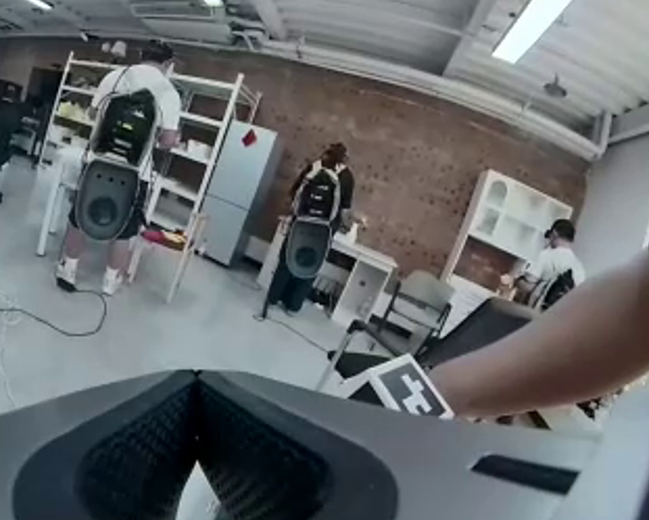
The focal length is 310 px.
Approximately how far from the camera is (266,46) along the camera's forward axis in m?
3.086

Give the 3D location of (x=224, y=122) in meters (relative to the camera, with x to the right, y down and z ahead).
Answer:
(-0.950, -1.408, 2.901)

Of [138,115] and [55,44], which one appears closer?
[138,115]

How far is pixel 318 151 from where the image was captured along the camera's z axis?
11.495 ft

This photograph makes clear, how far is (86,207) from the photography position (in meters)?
1.297

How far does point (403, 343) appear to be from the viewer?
3.434 meters

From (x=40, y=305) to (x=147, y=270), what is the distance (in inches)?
41.85

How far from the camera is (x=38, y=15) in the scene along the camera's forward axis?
267.1 cm

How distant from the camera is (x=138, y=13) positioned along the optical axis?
8.875 feet

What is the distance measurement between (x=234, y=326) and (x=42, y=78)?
527.5 cm

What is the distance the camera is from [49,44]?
9.995 feet

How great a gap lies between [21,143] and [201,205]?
4125 mm

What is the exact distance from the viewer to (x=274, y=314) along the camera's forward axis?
8.855 ft

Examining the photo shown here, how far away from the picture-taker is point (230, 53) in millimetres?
3371

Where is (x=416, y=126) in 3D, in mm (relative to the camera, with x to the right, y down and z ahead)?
(1054, -1391, 3394)

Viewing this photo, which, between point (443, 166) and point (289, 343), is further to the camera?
point (443, 166)

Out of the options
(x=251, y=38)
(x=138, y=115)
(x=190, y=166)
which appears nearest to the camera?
(x=138, y=115)

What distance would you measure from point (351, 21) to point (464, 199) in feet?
7.085

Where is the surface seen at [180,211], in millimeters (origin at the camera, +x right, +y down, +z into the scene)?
(-1745, -581, 3575)

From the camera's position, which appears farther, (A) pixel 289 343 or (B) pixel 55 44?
(B) pixel 55 44

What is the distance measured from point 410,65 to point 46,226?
4089mm

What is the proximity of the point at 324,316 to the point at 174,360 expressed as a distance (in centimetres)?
187.4

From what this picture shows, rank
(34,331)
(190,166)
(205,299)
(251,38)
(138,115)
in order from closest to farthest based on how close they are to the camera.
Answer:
(34,331) → (138,115) → (205,299) → (251,38) → (190,166)
